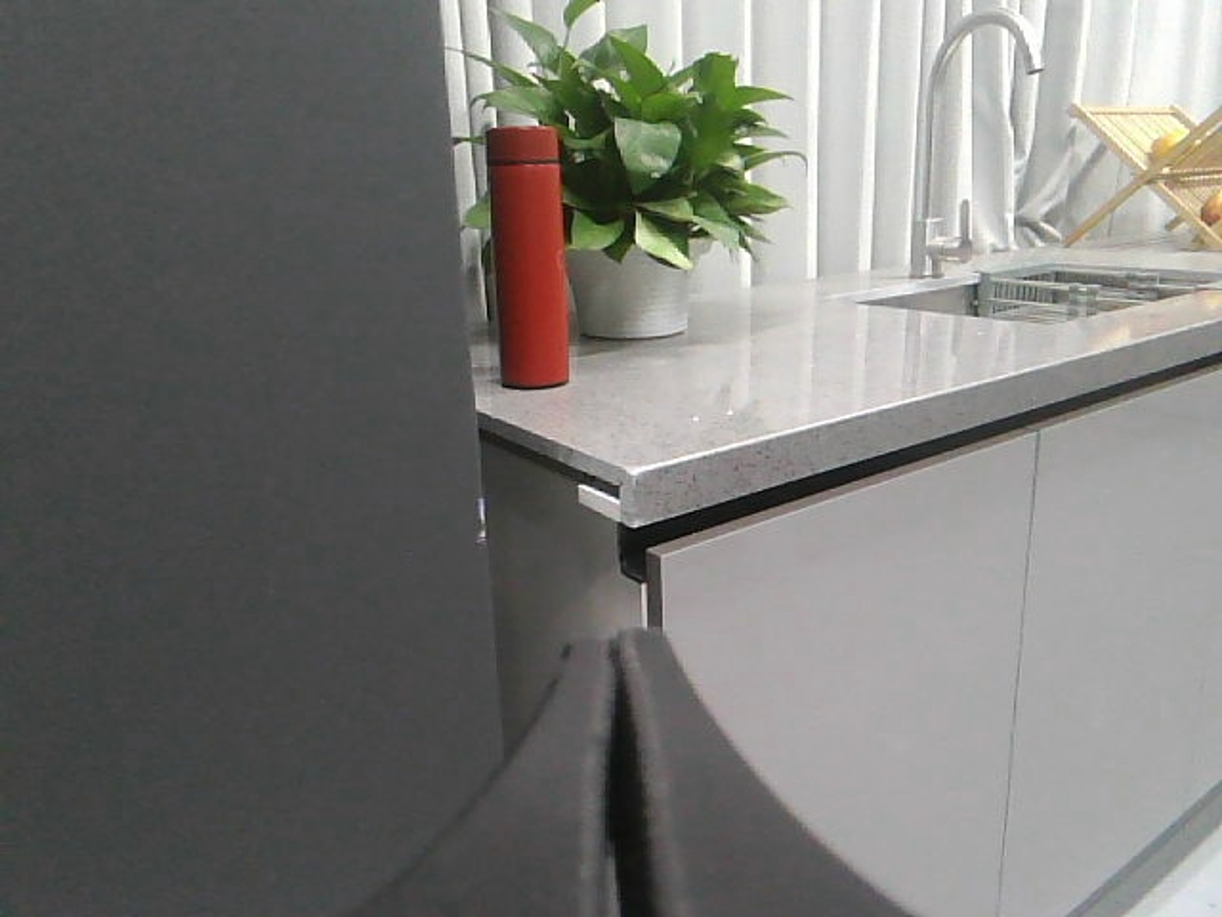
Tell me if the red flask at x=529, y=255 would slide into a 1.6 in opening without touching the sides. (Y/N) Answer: N
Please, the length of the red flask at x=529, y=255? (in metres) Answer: 0.242 m, roughly.
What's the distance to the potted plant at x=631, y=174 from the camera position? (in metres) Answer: It's roughly 1.003 m from the lens.
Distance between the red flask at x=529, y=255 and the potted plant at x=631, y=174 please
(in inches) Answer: About 7.7 in.
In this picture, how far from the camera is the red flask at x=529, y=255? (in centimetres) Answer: Around 87.5 cm.
